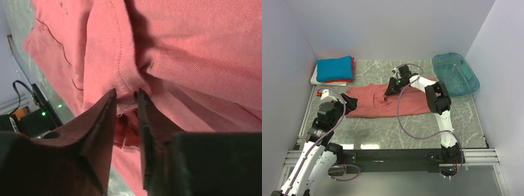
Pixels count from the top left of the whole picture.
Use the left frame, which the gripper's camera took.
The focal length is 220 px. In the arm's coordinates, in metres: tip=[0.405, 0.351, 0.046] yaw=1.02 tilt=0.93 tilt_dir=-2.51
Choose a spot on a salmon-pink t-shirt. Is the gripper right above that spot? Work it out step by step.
Salmon-pink t-shirt: at (215, 17)
Where the gripper would land: (131, 92)
Gap right in the image ≈ 0.046 m
Gap up in the image ≈ 0.063 m
Image right, in the arm's axes = (cos(yaw), sin(yaw)) = (cos(1.02), sin(1.02)) = (0.523, 0.852)
Image up, in the arm's axes = (-sin(yaw), cos(yaw)) = (-0.852, 0.523)
Move = gap right × image right + gap up × image up = 0.046 × (0.523, 0.852) + 0.063 × (-0.852, 0.523) = (-0.030, 0.072) m
New position = tip + move = (0.405, 0.351) + (-0.030, 0.072) = (0.375, 0.423) m
Distance to move = √((-0.030)² + 0.072²) = 0.078 m
Lined up (within 0.02 m)? 0.078 ≥ 0.02, so no
